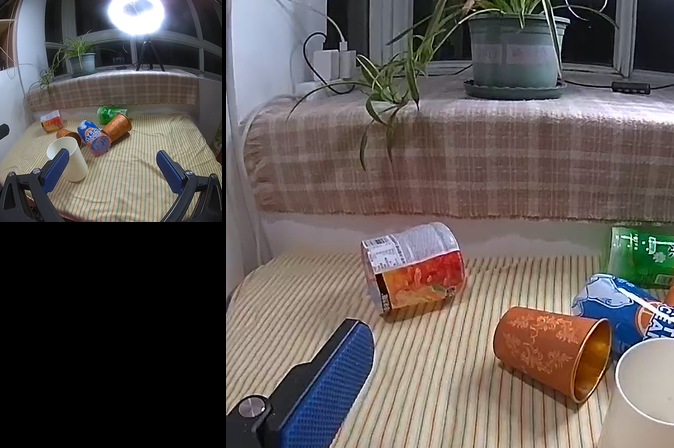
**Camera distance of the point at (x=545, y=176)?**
~44.8 cm.

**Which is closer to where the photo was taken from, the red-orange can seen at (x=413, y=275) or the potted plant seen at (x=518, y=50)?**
The red-orange can.

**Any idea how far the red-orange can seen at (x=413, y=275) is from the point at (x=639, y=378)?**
~23.7 cm.

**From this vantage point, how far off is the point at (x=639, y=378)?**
~22.6 cm.

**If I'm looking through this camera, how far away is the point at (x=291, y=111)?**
~49.9 cm.

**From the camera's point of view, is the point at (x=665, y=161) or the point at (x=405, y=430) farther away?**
The point at (x=665, y=161).

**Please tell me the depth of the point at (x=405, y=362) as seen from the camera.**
~35.3 cm.

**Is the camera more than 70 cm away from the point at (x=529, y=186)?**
No.

